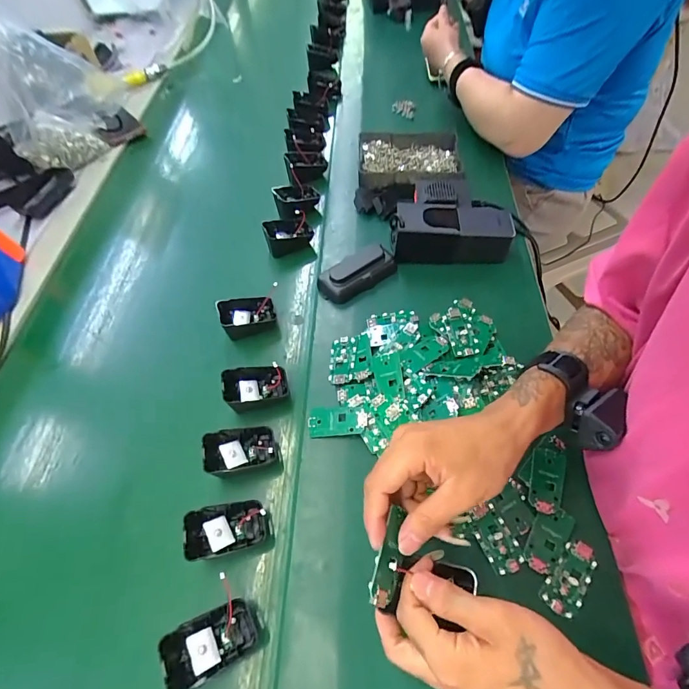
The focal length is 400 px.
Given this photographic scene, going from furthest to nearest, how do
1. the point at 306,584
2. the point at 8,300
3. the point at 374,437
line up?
the point at 8,300 → the point at 374,437 → the point at 306,584

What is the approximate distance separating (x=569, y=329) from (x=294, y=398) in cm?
29.4

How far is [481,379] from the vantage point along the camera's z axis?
0.419 meters

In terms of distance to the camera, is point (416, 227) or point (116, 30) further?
point (116, 30)

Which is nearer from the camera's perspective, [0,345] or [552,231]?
[0,345]

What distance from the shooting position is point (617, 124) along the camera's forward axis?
71.3 cm

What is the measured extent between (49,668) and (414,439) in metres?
0.491

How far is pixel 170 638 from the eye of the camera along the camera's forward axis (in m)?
0.309

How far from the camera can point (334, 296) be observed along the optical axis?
51.9 centimetres

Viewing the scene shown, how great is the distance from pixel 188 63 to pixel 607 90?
3.106 ft

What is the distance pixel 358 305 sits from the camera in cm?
52.0

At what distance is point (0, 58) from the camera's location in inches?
26.78

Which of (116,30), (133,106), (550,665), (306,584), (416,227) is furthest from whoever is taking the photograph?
(116,30)

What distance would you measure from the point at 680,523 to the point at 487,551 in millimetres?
153

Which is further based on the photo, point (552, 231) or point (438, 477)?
point (552, 231)

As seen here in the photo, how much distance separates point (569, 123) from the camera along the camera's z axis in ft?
2.224

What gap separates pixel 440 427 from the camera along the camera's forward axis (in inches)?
10.81

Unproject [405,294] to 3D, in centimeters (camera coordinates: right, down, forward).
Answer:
(8.3, -6.4, 53.1)

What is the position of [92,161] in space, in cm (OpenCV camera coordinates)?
(-45.5, -32.8, 77.1)

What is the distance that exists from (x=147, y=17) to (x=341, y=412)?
1.319m

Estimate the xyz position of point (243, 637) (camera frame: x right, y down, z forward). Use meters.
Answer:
(-0.085, 0.249, 0.325)

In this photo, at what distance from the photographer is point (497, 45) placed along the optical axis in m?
0.680

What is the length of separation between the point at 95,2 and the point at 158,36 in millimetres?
182
